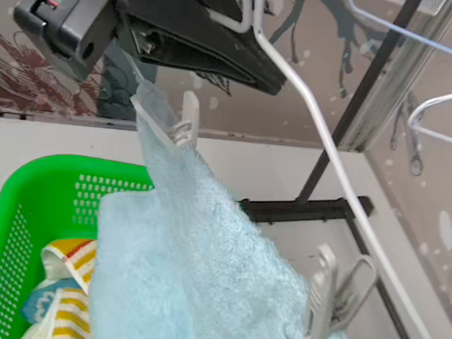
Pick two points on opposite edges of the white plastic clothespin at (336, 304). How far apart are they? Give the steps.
Real size ≈ 2.5 cm
Opposite edges: (308, 297), (358, 310)
Apparent size = √((358 - 308)² + (310 - 297)²) = 52 px
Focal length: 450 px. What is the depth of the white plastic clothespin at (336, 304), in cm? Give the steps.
Distance = focal length · real size / apparent size = 450 · 2.5 / 52 = 21.6 cm
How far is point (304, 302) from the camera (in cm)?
23.3
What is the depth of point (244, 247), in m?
0.26
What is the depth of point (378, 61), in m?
0.56
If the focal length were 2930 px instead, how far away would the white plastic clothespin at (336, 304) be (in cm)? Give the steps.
Distance = focal length · real size / apparent size = 2930 · 2.5 / 52 = 140.9 cm
